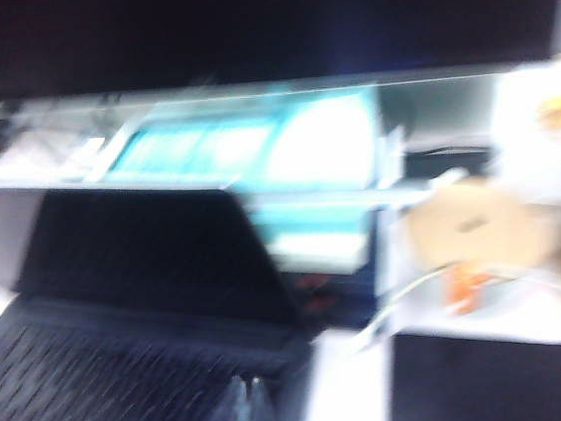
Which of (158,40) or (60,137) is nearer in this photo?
(158,40)

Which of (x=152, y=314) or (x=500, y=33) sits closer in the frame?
(x=500, y=33)

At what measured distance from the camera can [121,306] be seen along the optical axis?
0.426 m

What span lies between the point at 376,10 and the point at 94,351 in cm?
35.7

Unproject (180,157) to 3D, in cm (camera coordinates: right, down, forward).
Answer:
(-9.9, -5.3, 45.0)

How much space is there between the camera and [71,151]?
26.62 inches

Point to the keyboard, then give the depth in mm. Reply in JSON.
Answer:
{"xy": [110, 391], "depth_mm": 373}

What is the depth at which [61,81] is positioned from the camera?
14.61 inches

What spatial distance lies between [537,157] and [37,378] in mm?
452

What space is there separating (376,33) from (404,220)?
0.152 metres

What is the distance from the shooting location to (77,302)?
43.9cm

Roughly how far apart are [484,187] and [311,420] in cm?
23.5

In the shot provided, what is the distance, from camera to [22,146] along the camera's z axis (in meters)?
0.715

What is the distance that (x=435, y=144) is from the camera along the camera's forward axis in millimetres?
516

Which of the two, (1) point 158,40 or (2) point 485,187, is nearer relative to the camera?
(1) point 158,40

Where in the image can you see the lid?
(150, 253)

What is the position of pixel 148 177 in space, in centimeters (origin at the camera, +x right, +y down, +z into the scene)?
(-12.6, -3.1, 43.5)

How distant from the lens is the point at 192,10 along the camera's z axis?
30.7cm

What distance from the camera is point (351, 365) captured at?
0.371m
